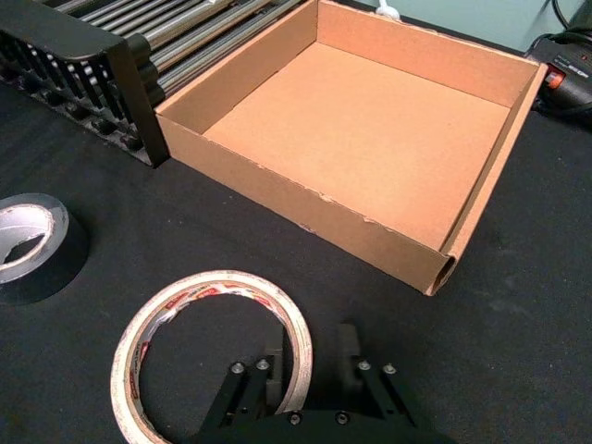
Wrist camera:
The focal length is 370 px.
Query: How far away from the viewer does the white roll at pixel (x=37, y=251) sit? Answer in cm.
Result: about 18.6 cm
